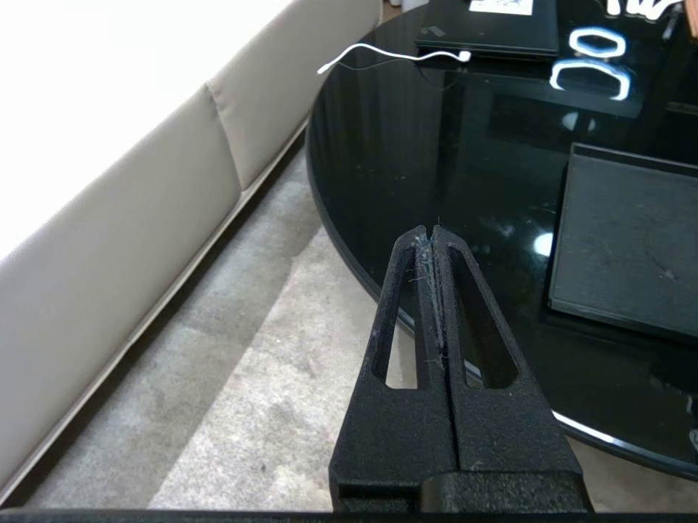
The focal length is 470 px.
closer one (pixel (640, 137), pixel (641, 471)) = pixel (640, 137)
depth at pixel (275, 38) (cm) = 100.4
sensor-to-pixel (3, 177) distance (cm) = 67.3
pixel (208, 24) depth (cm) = 95.4
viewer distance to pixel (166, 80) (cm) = 82.9
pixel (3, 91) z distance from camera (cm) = 83.2
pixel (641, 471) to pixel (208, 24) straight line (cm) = 111.7
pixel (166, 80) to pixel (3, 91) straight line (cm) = 26.2
